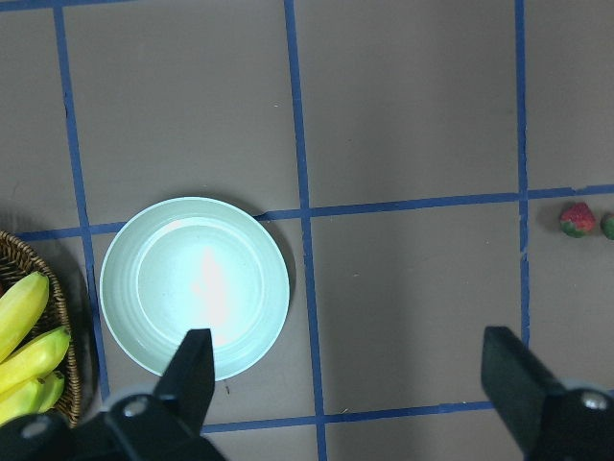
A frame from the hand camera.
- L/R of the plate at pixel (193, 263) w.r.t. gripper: Left.
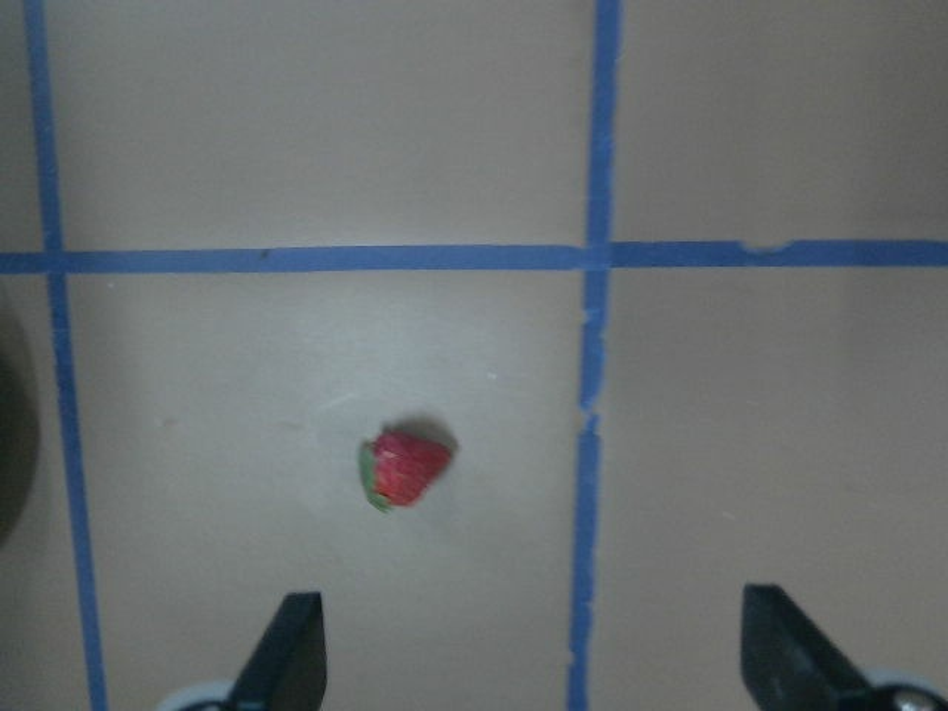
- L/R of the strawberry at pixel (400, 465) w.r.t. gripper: Left.
